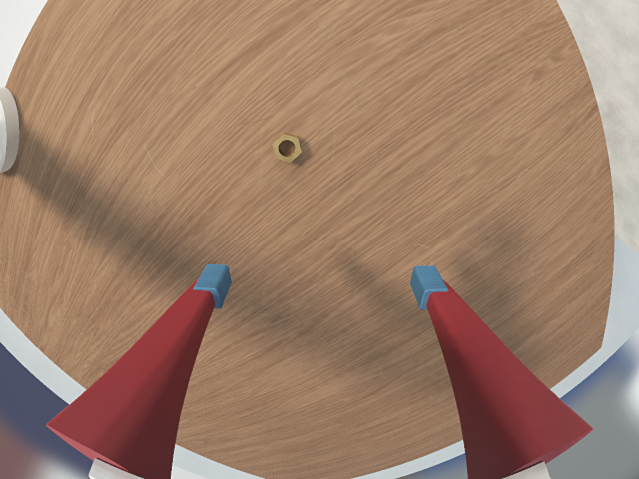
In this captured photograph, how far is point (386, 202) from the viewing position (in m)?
0.19

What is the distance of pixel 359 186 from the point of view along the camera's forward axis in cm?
18.5

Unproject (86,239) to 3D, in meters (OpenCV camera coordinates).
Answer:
(-0.213, 0.000, 0.196)

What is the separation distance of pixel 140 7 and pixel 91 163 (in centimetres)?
12.3

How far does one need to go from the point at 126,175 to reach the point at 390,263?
215 mm

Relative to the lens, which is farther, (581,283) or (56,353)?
(56,353)

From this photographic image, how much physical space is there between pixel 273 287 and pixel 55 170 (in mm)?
225

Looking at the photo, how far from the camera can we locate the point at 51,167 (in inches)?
6.39

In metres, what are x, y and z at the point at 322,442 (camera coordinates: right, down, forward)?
(0.006, 0.328, 0.374)

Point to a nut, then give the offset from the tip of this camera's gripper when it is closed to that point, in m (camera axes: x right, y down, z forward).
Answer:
(281, 153), offset (-0.024, -0.068, 0.053)

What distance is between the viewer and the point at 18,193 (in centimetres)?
16.8

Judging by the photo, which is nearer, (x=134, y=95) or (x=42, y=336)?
(x=134, y=95)

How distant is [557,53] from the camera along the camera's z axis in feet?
0.43

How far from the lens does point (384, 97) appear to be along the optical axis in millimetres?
157

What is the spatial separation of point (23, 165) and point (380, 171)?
32.8 centimetres

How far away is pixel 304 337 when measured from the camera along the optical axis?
0.25m

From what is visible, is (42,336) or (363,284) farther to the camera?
(42,336)

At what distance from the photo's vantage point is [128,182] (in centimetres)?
17.6
